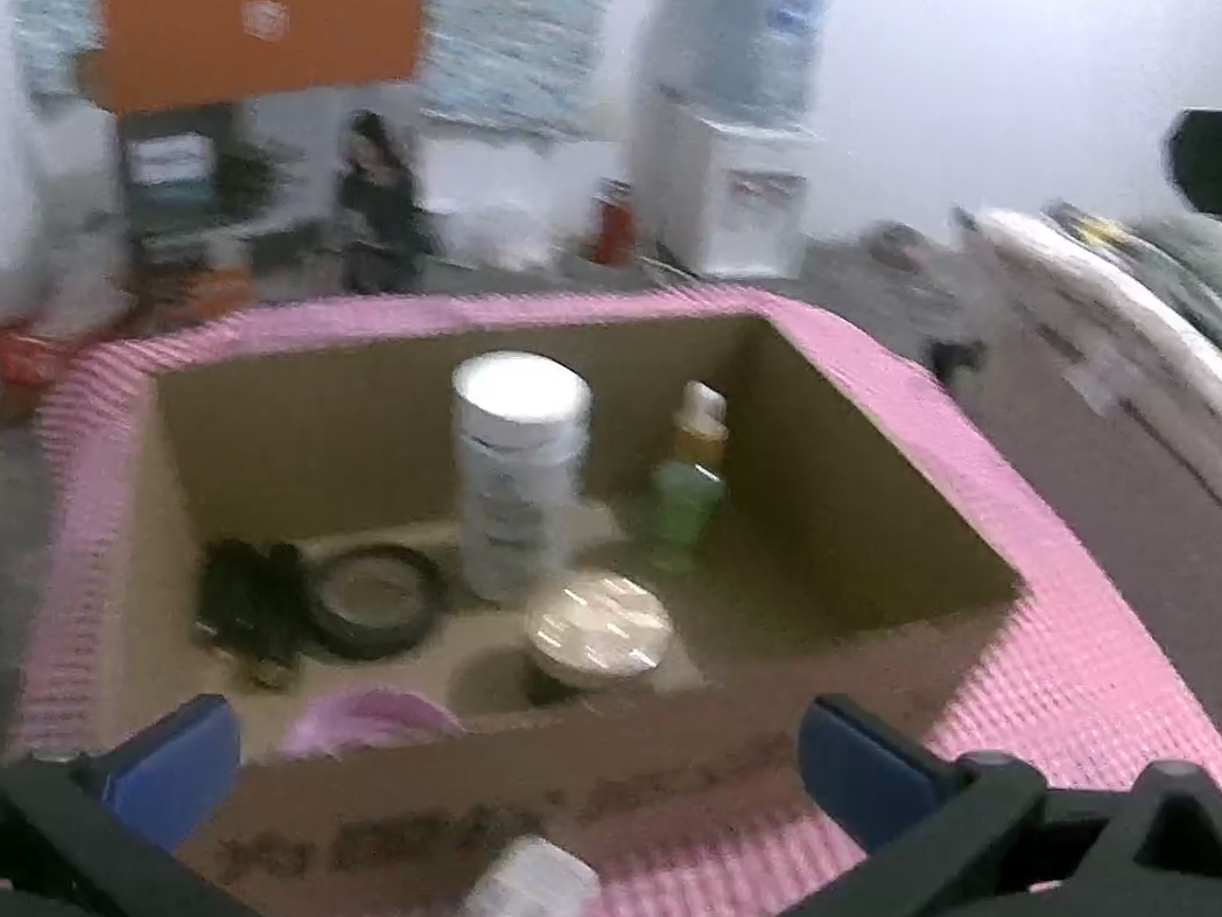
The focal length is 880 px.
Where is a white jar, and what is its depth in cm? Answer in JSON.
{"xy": [521, 412], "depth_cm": 35.2}
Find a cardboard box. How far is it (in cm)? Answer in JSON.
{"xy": [838, 575], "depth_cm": 38.6}
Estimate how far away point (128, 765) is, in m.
0.10
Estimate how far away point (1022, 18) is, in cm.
177.5
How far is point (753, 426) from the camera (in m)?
0.44
